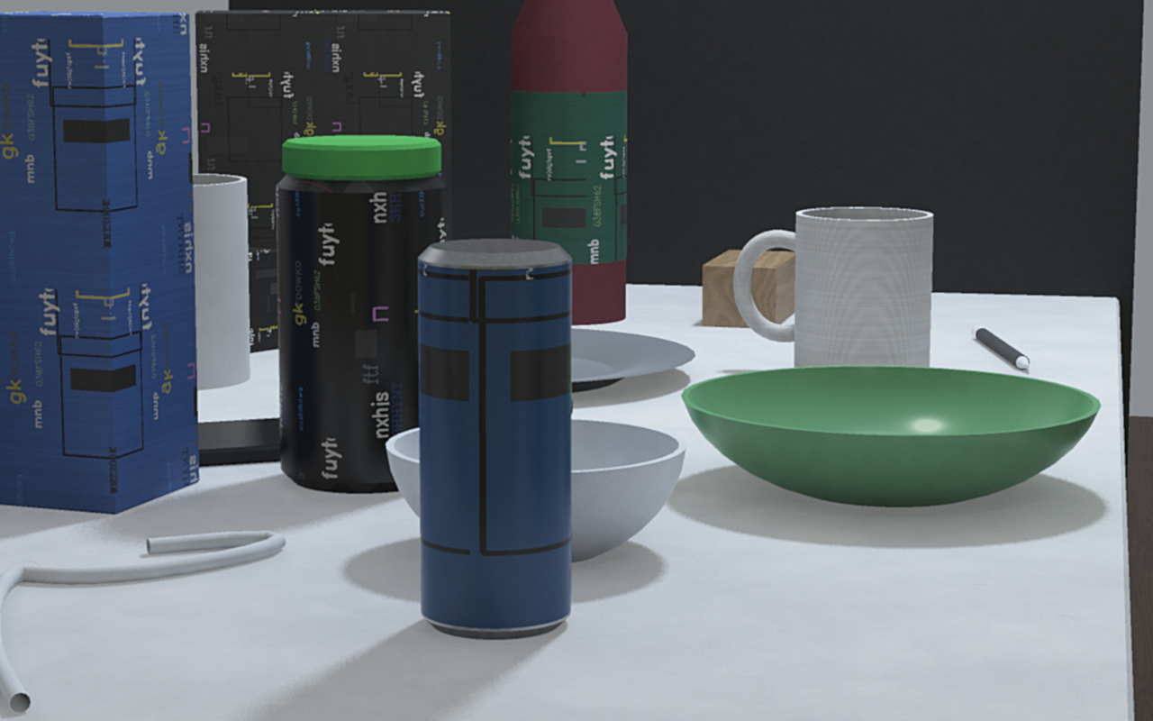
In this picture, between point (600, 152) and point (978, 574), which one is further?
point (600, 152)

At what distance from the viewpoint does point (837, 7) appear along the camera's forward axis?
1.789 metres

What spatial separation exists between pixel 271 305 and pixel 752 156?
441 millimetres

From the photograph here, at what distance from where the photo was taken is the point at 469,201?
1864 mm

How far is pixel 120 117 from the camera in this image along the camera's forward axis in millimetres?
1054

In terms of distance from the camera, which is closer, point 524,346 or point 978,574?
point 524,346

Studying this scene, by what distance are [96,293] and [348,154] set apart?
0.123m

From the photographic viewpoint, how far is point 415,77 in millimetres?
1602

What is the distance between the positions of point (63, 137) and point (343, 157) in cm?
11.9

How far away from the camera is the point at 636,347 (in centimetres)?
146.7

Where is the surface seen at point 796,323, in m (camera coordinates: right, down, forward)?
(0.125, -0.021, 1.431)

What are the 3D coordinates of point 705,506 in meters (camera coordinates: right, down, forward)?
(0.056, 0.063, 1.089)

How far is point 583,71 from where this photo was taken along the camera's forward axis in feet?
5.289

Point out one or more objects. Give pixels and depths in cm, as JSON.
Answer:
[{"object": "jar", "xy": [351, 302], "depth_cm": 109.4}]

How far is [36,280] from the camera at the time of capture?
106.6 centimetres

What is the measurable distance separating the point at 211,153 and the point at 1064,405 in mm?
653

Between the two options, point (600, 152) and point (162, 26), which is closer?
point (162, 26)

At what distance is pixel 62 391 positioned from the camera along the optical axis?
42.09 inches
